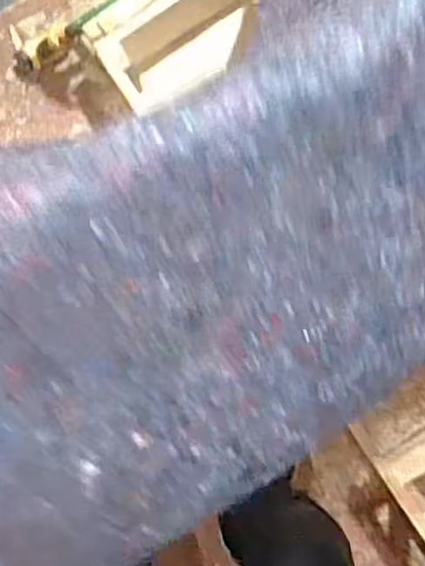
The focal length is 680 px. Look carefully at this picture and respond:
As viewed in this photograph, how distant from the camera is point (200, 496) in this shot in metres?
0.290

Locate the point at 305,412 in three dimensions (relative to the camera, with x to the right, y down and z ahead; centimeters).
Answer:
(3.9, 5.4, 29.5)

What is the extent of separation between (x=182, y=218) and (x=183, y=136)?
0.100 ft

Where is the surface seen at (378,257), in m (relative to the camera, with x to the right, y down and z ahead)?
(0.068, -0.011, 0.283)

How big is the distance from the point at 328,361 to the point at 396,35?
5.22 inches

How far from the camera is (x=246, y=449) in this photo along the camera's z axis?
0.947 ft

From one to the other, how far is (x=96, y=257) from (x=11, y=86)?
1.130 meters

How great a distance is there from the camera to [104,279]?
248mm

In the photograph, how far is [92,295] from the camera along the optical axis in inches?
9.76

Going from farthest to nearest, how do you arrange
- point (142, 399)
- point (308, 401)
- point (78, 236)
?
point (308, 401), point (142, 399), point (78, 236)

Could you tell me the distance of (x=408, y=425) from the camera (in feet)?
4.203

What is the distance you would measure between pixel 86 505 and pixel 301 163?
158 millimetres

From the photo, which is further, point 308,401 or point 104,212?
point 308,401

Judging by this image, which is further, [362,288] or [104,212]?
[362,288]

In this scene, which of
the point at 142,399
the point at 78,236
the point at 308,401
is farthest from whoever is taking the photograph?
the point at 308,401

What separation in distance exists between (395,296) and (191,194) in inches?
3.96

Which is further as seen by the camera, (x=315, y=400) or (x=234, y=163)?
(x=315, y=400)

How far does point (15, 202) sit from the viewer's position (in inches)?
9.44

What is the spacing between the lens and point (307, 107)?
0.837ft

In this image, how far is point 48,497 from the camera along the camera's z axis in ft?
0.866

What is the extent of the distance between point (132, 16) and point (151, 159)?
90.8 cm

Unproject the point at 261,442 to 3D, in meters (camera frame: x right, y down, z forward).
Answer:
(0.020, 0.066, 0.290)

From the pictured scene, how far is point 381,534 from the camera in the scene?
4.197ft
